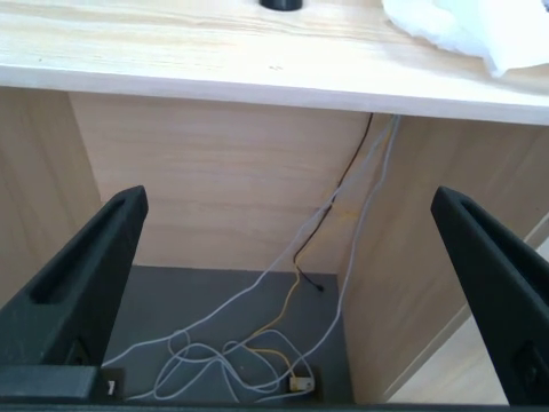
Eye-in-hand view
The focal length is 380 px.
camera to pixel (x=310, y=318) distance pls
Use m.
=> 1.196 metres
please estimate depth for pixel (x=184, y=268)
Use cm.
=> 127.2 centimetres
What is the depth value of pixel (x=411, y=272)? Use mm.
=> 771 millimetres
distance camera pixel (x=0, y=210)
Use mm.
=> 608 millimetres
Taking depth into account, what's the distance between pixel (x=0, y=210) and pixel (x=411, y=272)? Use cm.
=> 75.5 centimetres
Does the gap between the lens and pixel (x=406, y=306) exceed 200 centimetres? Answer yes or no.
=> no
